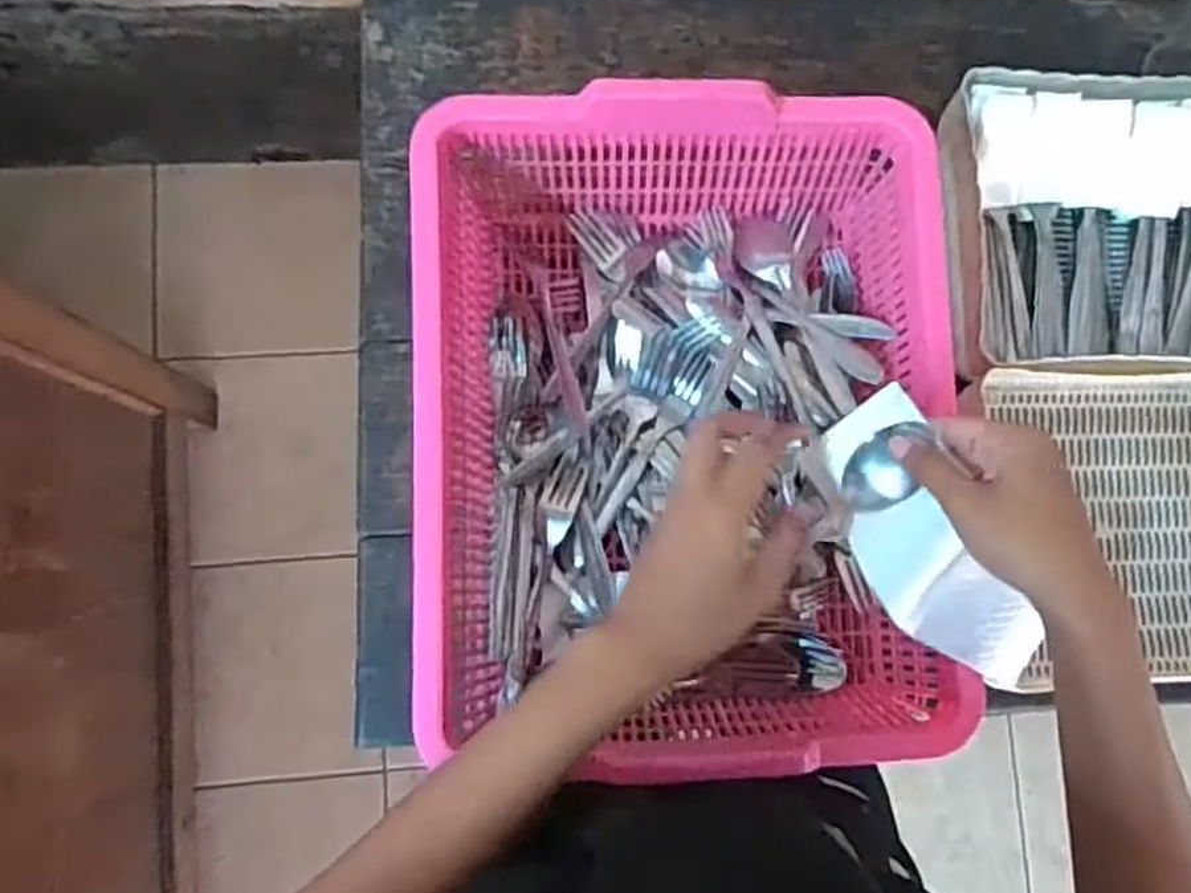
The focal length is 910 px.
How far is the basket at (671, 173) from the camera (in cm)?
57.1
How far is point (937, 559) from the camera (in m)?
0.474
